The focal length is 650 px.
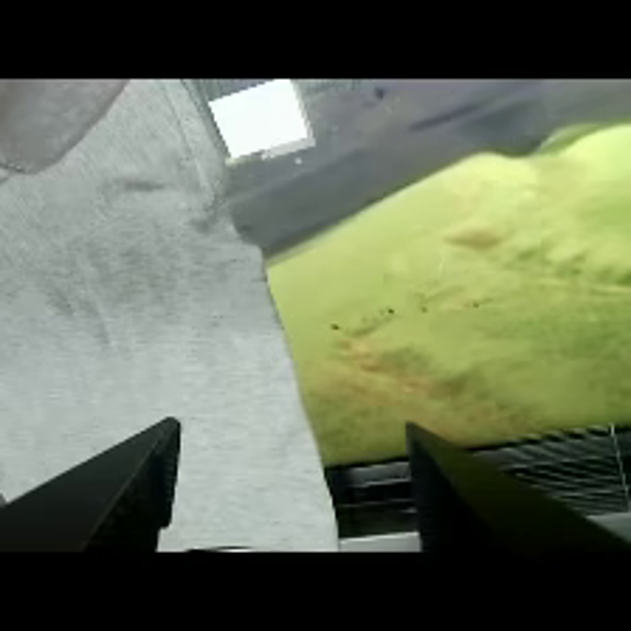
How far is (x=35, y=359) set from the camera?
13.88 inches

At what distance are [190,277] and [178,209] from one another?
0.033 m

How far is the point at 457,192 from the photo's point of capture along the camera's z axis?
260 mm

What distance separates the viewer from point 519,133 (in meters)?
0.243

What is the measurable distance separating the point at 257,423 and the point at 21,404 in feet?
0.461

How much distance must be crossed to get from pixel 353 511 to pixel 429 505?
0.224 meters

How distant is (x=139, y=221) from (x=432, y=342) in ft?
0.478

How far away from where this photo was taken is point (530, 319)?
28.1 cm

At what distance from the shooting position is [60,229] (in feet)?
1.004

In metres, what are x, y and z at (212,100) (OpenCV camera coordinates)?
(-0.025, -0.100, 0.259)

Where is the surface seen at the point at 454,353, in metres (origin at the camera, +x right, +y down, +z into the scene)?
(0.084, 0.001, 0.299)

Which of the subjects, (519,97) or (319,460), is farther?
(319,460)

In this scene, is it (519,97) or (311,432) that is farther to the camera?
(311,432)

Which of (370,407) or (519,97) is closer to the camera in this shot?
(519,97)

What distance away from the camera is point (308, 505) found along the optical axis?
1.209 feet

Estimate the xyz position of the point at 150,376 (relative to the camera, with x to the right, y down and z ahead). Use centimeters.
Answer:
(-6.6, 1.4, 34.3)

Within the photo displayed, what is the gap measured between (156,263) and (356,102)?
4.61 inches

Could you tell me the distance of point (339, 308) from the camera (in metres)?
0.299

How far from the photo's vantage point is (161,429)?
156 mm

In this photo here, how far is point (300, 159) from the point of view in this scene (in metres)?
0.265

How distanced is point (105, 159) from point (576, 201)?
0.195 metres
